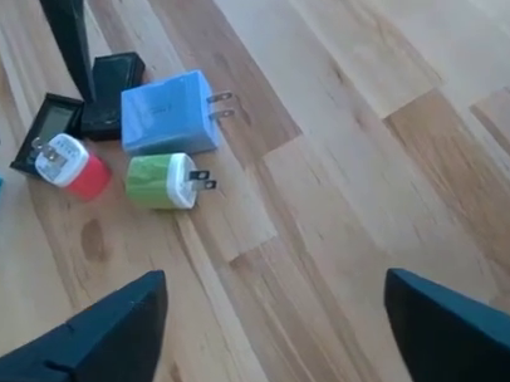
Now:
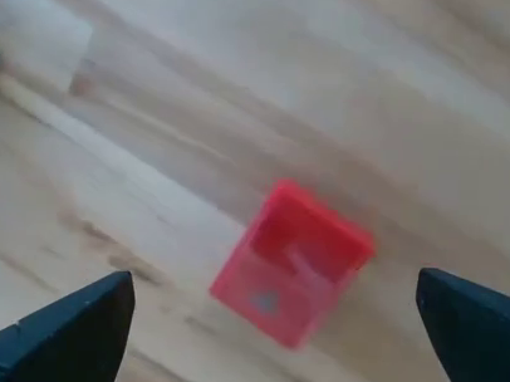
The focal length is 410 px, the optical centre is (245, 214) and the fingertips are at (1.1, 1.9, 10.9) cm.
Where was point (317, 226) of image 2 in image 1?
out of view
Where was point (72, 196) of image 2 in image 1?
[178, 337]
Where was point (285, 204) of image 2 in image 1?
out of view
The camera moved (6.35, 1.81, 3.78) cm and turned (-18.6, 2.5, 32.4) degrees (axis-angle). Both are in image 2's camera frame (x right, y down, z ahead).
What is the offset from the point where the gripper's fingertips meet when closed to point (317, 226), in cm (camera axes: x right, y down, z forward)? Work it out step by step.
Match in image 1: out of view, so can't triangulate
Depth ~ 15.7 cm
Right of the camera = (x - centre x) * depth / focal length = (317 - 245) * 15.7 / 410 = 2.8 cm
Down from the camera = (y - centre y) * depth / focal length = (226 - 214) * 15.7 / 410 = 0.5 cm
Offset = (right, down, depth) - fingertips = (2.8, 0.5, 15.7) - (1.1, 1.9, 10.9) = (1.7, -1.4, 4.8) cm
Between the fingers? no
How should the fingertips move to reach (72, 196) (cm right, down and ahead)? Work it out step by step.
Match in image 1: (178, 337)
Lens distortion: small
Without the rotation = (178, 337) rotated by (18.6, -2.5, -32.4) degrees = (201, 228)
Parallax in x = 201 - 72 = 129 px
Pixels from centre = 201 - 245 = -44 px
Depth = (focal length * move right - pixels from centre * move ahead) / parallax = (410 * 6.35 - (-44) * 3.78) / 129 = (2603.5 - (-166.32)) / 129 = 2769.82 / 129 = 21.5 cm
Right of the camera = (x - centre x) * depth / focal length = (72 - 245) * 21.5 / 410 = -9.1 cm
Down from the camera = (y - centre y) * depth / focal length = (196 - 214) * 21.5 / 410 = -0.9 cm
Offset = (right, down, depth) - fingertips = (-9.1, -0.9, 21.5) - (1.1, 1.9, 10.9) = (-10.2, -2.8, 10.6) cm
Between the fingers? no
